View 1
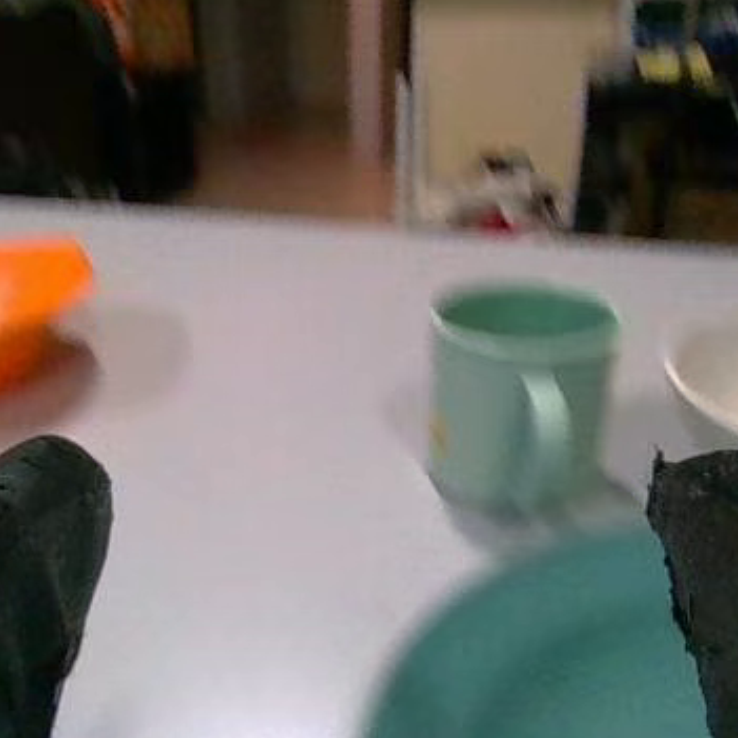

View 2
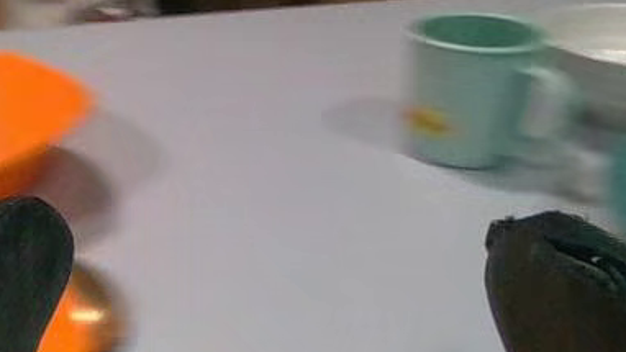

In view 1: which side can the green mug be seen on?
right
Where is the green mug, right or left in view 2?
right
